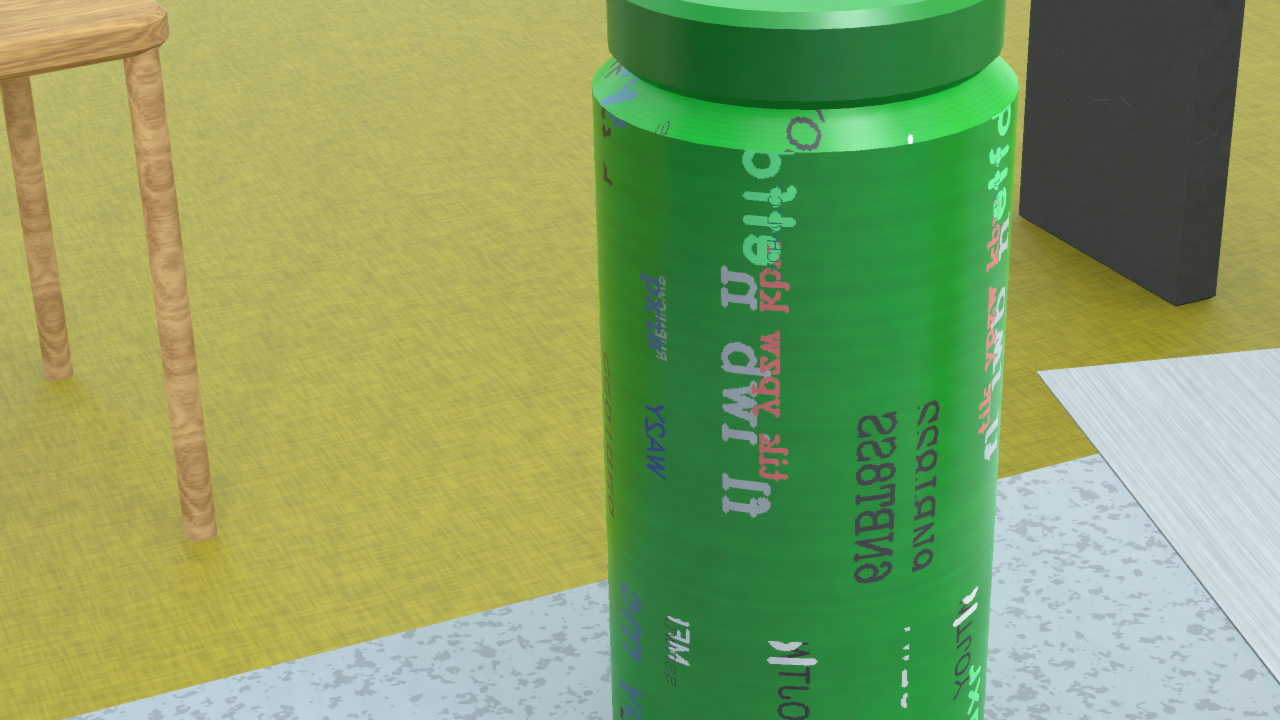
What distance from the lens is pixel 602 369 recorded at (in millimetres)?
368

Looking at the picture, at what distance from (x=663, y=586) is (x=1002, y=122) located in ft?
0.31

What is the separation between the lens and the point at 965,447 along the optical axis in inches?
13.95

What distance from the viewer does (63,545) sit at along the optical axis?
1.84 metres

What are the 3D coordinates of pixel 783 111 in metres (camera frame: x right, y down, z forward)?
(0.021, -0.037, 0.323)

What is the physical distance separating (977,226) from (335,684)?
6.61 inches

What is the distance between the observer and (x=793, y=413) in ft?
1.11

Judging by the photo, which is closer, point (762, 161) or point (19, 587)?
point (762, 161)

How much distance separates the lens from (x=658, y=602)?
0.37m

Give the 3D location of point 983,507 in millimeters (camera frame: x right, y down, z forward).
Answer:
(58, 25, 366)

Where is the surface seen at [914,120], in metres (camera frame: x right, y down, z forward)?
(0.041, -0.036, 0.325)

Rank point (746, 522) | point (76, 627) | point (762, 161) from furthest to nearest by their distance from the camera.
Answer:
1. point (76, 627)
2. point (746, 522)
3. point (762, 161)

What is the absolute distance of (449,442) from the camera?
2.00 meters

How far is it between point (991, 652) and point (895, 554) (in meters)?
0.09

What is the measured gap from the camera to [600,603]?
454mm

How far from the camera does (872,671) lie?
362 mm

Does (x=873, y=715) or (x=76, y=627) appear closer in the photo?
(x=873, y=715)

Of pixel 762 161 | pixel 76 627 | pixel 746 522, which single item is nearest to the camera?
pixel 762 161

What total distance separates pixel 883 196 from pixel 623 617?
0.10 meters

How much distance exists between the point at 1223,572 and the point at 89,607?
142.1 cm

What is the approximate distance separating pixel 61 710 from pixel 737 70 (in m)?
1.41

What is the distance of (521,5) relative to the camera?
3297 mm

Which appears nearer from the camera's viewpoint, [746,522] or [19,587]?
[746,522]
